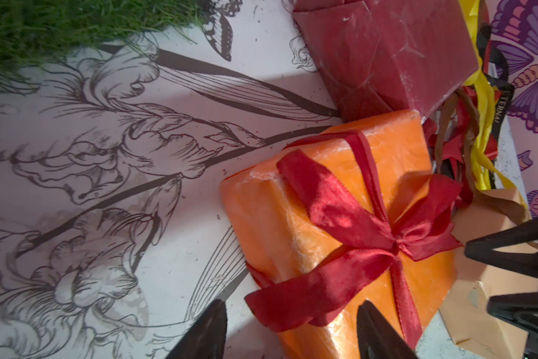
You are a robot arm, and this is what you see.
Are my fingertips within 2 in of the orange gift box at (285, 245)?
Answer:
Yes.
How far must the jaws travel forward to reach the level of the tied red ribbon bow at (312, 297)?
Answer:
That'd be 0.008 m.
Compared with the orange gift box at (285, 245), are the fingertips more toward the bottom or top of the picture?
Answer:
The fingertips are closer to the bottom edge than the orange gift box at (285, 245).
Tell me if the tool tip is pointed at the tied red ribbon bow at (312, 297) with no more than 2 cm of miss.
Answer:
Yes.
